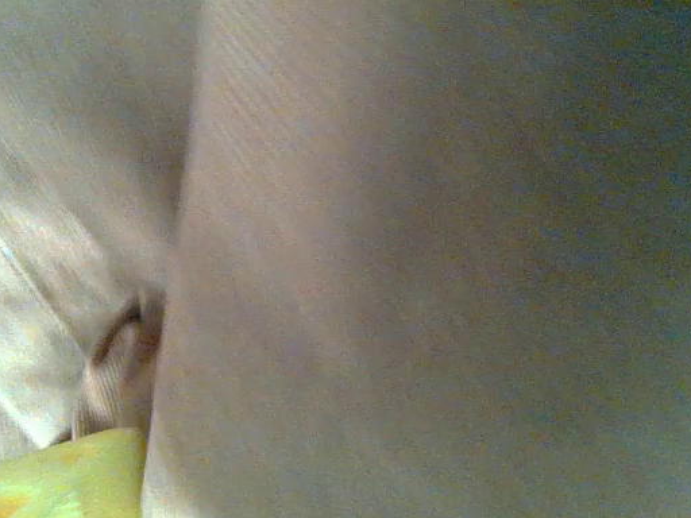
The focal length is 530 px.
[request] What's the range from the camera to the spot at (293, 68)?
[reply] About 103 mm from the camera.
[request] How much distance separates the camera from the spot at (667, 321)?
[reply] Close to 106 mm.
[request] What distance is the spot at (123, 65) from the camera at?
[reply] I'd estimate 114 mm.
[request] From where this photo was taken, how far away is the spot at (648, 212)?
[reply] 101 mm or so.
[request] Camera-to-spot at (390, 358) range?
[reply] Approximately 111 mm.
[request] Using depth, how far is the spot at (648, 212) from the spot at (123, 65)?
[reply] Close to 112 mm.
